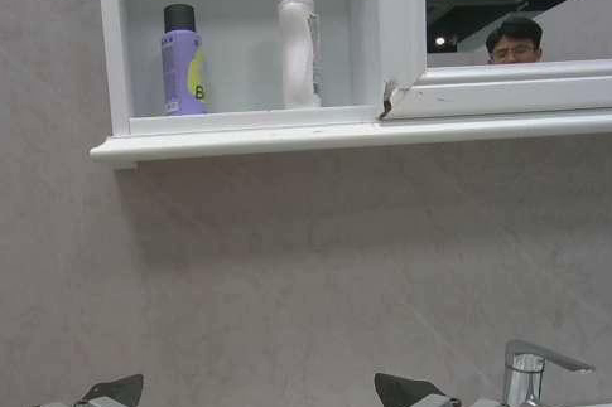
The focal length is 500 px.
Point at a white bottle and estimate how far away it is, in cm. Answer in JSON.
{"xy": [295, 5], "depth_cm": 50.5}
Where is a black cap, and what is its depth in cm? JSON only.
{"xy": [179, 17], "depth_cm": 51.5}
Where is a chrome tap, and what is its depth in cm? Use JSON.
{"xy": [525, 358], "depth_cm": 56.5}
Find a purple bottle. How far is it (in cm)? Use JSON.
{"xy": [183, 56], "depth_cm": 51.5}
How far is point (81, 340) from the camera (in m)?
0.62
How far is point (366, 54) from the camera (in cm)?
53.2
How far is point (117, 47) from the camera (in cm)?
48.3
